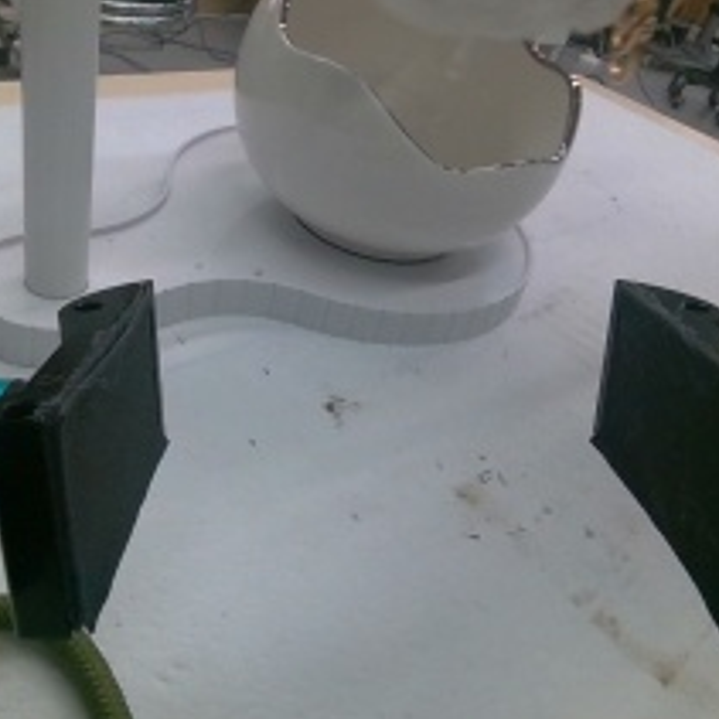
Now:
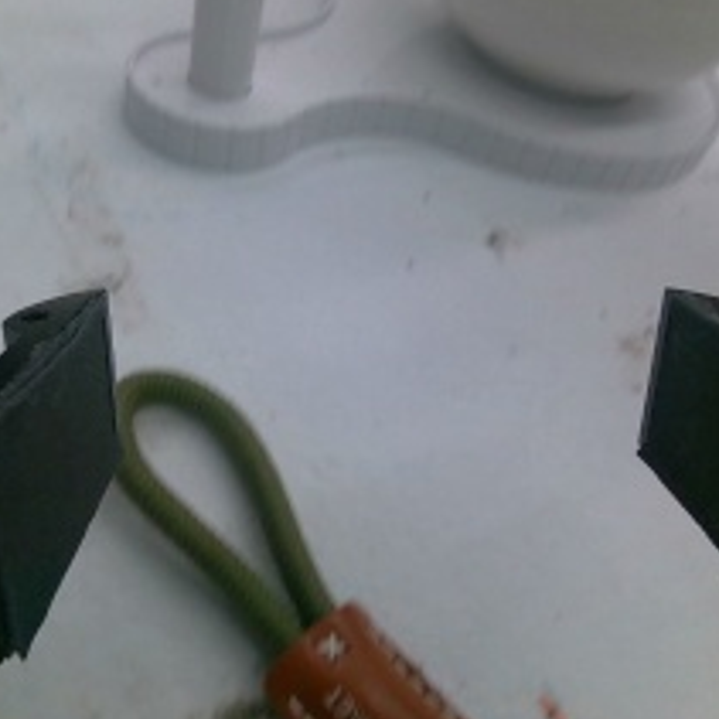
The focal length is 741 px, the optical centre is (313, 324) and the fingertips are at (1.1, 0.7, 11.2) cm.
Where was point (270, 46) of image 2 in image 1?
[108, 237]
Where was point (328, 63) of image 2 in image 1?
[165, 249]
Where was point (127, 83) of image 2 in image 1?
out of view
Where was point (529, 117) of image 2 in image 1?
[357, 283]
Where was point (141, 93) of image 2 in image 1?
out of view
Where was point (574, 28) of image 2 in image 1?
[381, 205]
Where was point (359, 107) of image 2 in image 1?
[195, 290]
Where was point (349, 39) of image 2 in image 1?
[184, 225]
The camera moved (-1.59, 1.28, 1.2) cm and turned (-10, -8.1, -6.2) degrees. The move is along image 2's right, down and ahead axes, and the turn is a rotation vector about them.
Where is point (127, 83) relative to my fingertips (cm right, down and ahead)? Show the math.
In image 1: out of view, so can't triangulate
Depth ≈ 22.5 cm
Right of the camera = (x - centre x) · depth / focal length = (127 - 313) · 22.5 / 741 = -5.6 cm
Down from the camera = (y - centre y) · depth / focal length = (83 - 324) · 22.5 / 741 = -7.3 cm
From the fingertips = (right, down, depth) - fingertips = (-5.6, -7.3, 22.5) - (1.1, 0.7, 11.2) = (-6.7, -8.0, 11.3) cm
If I closed now, would that point be between the fingertips? no
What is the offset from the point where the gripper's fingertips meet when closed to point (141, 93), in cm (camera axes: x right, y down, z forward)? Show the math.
In image 1: out of view, so can't triangulate
Depth ≈ 22.1 cm
Right of the camera = (x - centre x) · depth / focal length = (141 - 313) · 22.1 / 741 = -5.1 cm
Down from the camera = (y - centre y) · depth / focal length = (93 - 324) · 22.1 / 741 = -6.9 cm
From the fingertips = (right, down, depth) - fingertips = (-5.1, -6.9, 22.1) - (1.1, 0.7, 11.2) = (-6.2, -7.6, 10.9) cm
If I closed now, would that point be between the fingertips? no
